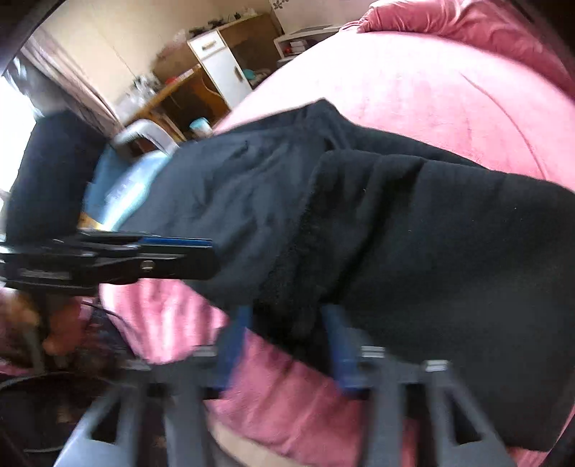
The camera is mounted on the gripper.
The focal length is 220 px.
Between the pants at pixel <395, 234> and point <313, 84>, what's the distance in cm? 34.9
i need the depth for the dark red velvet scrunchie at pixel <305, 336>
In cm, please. Not visible
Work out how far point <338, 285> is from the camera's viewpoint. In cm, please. 13.8
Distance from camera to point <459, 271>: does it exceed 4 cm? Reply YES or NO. YES
